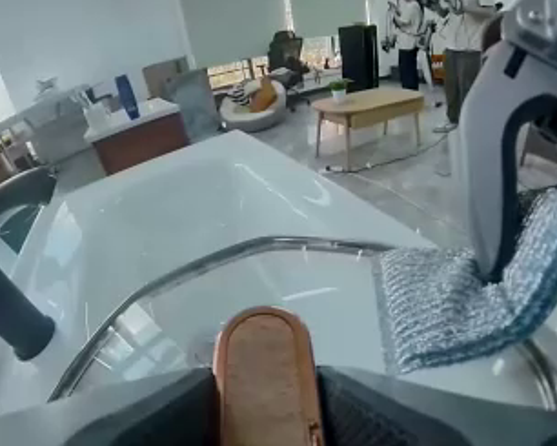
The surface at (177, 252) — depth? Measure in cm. 28 centimeters
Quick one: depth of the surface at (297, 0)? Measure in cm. 356 centimeters
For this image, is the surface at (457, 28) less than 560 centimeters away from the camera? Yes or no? Yes
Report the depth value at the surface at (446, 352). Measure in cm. 10 centimeters
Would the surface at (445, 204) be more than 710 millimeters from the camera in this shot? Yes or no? Yes
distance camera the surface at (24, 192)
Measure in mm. 136 millimeters
